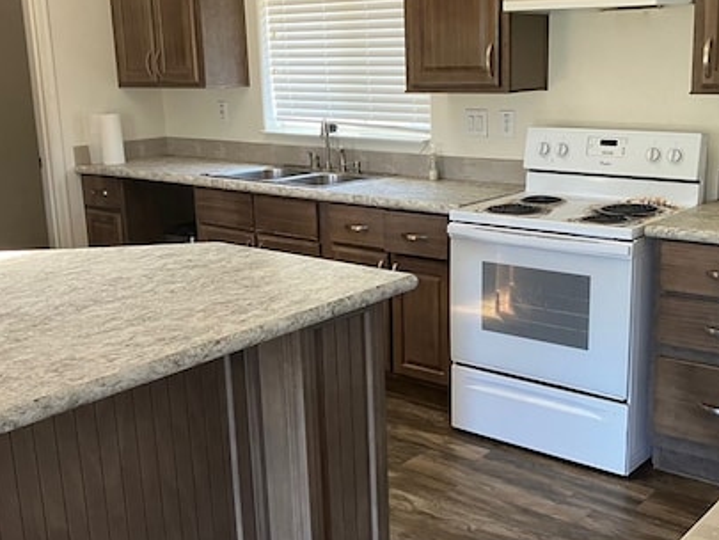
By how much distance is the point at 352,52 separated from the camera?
4507mm

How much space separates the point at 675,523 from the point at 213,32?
3.29m

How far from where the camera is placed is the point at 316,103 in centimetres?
471

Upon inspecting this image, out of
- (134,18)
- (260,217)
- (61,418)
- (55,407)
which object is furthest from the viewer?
(134,18)

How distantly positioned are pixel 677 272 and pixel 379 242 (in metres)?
1.31

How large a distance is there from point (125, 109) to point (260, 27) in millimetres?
1011

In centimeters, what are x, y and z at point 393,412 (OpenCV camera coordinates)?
(14, 59, 372)

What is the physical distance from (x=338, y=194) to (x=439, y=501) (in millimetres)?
1418

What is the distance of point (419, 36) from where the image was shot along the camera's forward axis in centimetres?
373

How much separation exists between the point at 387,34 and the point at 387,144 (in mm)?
521

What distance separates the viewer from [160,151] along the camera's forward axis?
546 centimetres

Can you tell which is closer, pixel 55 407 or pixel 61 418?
pixel 55 407

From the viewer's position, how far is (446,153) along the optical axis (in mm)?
4150

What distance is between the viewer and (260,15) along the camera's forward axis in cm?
482

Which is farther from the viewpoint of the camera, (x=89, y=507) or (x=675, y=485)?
(x=675, y=485)

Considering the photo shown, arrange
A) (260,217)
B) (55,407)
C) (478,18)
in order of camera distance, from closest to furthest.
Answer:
(55,407) < (478,18) < (260,217)

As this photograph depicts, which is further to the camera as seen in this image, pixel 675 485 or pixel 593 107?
pixel 593 107

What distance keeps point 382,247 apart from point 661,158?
1165 mm

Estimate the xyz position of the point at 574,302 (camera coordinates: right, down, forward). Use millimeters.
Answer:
(732, 112, 3036)

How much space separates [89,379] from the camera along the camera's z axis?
1.54 m

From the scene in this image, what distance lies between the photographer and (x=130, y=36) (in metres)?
5.02

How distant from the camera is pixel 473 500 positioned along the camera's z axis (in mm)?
2967

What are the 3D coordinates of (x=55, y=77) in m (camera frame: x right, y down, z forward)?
(-1.62, -1.03, 4.96)
